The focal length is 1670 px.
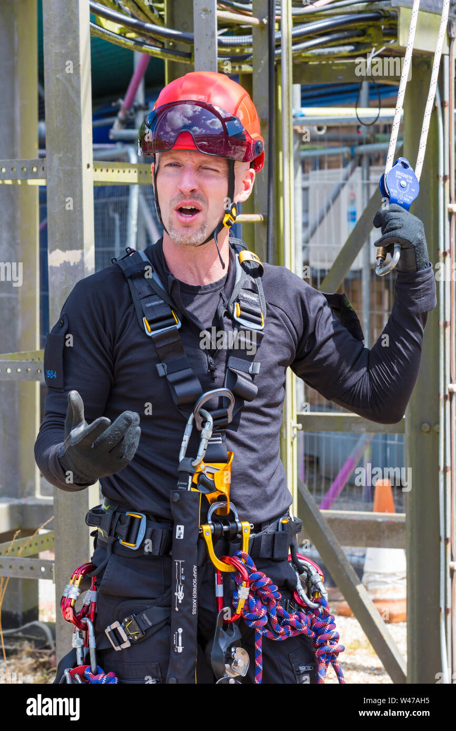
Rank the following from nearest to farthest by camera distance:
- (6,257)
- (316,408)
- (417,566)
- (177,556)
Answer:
(177,556)
(417,566)
(6,257)
(316,408)

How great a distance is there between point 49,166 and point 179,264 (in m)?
2.05

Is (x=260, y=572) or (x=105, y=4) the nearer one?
(x=260, y=572)

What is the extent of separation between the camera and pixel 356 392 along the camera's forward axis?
5.21 metres

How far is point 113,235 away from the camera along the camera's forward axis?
58.7ft

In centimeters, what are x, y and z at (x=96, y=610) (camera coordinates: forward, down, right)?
(473, 69, -37)

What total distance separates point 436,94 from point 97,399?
4277 mm

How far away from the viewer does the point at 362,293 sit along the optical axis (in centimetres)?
1716

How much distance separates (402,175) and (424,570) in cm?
400

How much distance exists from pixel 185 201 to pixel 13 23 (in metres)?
5.77

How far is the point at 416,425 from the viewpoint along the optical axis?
870 cm

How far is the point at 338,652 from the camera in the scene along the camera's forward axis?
494 cm

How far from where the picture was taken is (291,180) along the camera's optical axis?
7547mm

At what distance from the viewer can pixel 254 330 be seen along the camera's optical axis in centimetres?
485

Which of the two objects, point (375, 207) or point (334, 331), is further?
point (375, 207)

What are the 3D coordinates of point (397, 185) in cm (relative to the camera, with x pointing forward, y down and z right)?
(500, -54, 51)

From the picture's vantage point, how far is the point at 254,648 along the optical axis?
4.75 metres

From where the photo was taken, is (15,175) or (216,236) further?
(15,175)

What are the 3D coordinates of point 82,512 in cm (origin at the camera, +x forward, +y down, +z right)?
(702, 62, -61)

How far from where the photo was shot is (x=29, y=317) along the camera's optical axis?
11023mm

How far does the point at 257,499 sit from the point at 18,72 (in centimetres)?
601

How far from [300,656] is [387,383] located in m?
0.89

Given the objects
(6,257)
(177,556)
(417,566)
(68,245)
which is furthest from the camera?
(6,257)
